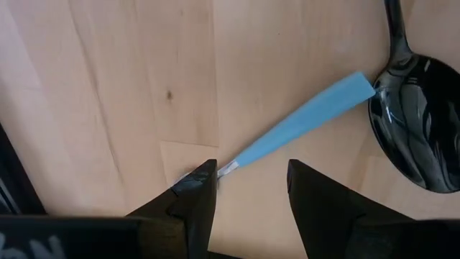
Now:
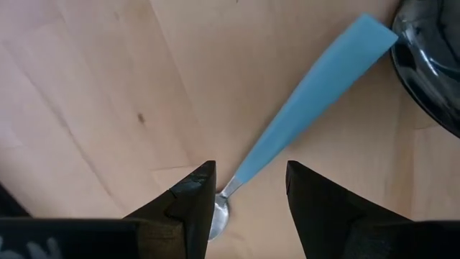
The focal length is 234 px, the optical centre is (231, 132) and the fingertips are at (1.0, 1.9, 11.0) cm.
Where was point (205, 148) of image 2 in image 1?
[214, 132]
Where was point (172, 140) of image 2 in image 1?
[189, 120]
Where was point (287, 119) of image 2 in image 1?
[289, 125]
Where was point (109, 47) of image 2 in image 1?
[164, 33]
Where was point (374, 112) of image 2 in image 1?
[347, 137]
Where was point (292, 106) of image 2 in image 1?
[295, 116]
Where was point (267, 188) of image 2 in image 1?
[260, 173]
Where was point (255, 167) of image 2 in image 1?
[254, 156]
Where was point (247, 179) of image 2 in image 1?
[244, 164]
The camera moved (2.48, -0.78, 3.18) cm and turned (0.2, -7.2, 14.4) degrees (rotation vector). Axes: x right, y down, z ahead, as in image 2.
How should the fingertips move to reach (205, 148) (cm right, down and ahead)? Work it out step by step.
Same point in image 1: (214, 132)
Lens distortion: small
Without the rotation = (214, 132) rotated by (-0.2, 7.2, -14.4) degrees = (244, 133)
Disparity in x = 244 - 205 = 39 px
Pixels from centre = 244 - 231 = 13 px
Depth = (focal length * move right - pixels from centre * move ahead) / disparity = (234 * 2.48 - 13 * 3.18) / 39 = (580.32 - 41.34) / 39 = 538.98 / 39 = 13.8 cm
Right of the camera = (x - centre x) * depth / focal length = (205 - 231) * 13.8 / 234 = -1.5 cm
Down from the camera = (y - centre y) * depth / focal length = (148 - 132) * 13.8 / 234 = 0.9 cm
Offset = (right, down, depth) - fingertips = (-1.5, 0.9, 13.8) - (1.0, 1.9, 11.0) = (-2.5, -1.0, 2.8) cm
Between the fingers? no
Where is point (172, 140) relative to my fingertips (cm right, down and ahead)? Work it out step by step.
Same point in image 1: (189, 120)
Lens distortion: small
Without the rotation = (189, 120) rotated by (-0.2, 7.2, -14.4) degrees = (217, 128)
Disparity in x = 217 - 172 = 45 px
Pixels from centre = 217 - 231 = -14 px
Depth = (focal length * move right - pixels from centre * move ahead) / disparity = (234 * 2.48 - (-14) * 3.18) / 45 = (580.32 - (-44.52)) / 45 = 624.84 / 45 = 13.9 cm
Right of the camera = (x - centre x) * depth / focal length = (172 - 231) * 13.9 / 234 = -3.5 cm
Down from the camera = (y - centre y) * depth / focal length = (140 - 132) * 13.9 / 234 = 0.5 cm
Offset = (right, down, depth) - fingertips = (-3.5, 0.5, 13.9) - (1.0, 1.9, 11.0) = (-4.5, -1.4, 2.9) cm
Between the fingers? no
